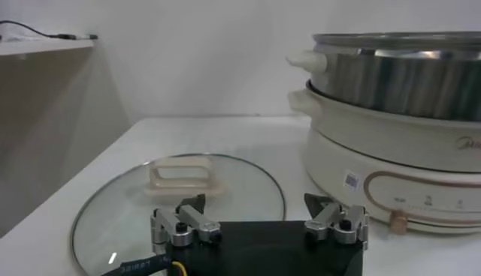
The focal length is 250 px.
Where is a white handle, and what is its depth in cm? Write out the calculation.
Position in the image: (310, 61)
Edges: (288, 61), (327, 61)
Apparent size = 327 − 288 = 39 px
Physical size ≈ 4.8 cm
Distance = focal length × physical size / apparent size = 250 × 4.8 / 39 = 30.8 cm
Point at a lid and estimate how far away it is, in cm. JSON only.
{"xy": [110, 228], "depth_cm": 31.4}
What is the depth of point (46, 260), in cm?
27.3
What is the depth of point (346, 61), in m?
0.276
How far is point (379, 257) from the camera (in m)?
0.268
